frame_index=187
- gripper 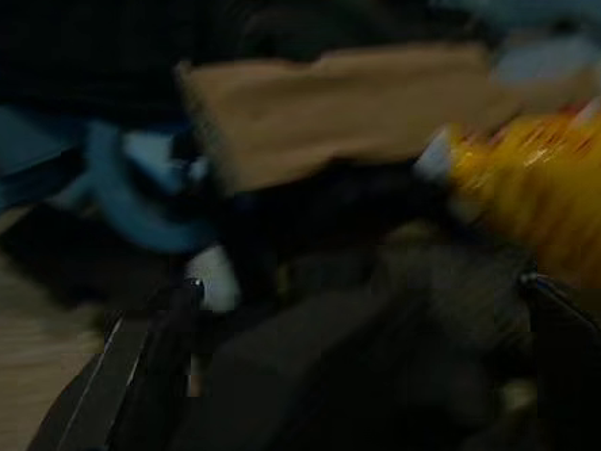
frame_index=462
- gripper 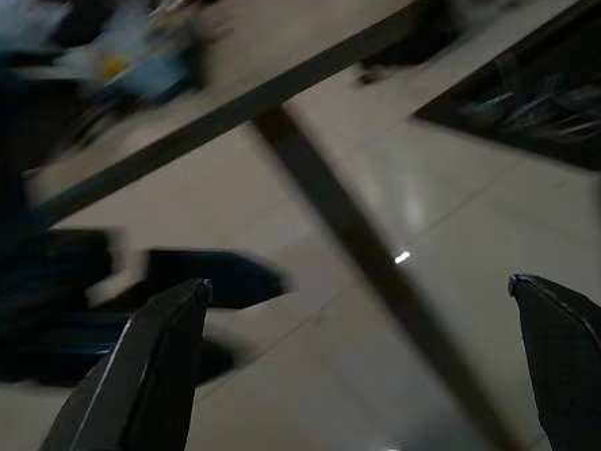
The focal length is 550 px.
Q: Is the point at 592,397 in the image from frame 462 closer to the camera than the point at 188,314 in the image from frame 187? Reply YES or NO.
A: YES
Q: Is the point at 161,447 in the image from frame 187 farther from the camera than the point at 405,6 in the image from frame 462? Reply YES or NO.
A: NO
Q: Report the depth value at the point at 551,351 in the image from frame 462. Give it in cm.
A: approximately 8.9 centimetres
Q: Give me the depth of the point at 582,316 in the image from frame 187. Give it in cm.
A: approximately 8.3 centimetres
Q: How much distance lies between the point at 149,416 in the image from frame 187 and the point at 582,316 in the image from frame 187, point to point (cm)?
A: approximately 6.6 centimetres
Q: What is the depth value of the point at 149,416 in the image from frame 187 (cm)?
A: approximately 7.8 centimetres
